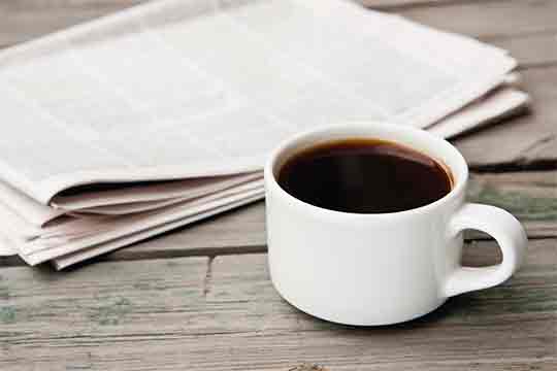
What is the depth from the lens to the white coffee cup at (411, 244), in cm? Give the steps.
Edges: (266, 235), (526, 235)
Actual size parallel to the image plane ≈ 10.2 cm
Size in the image = 526 - 266 = 260 px
Focal length ≈ 1660 px
Depth = focal length * actual size / size in the image = 1660 * 10.2 / 260 = 65.1 cm
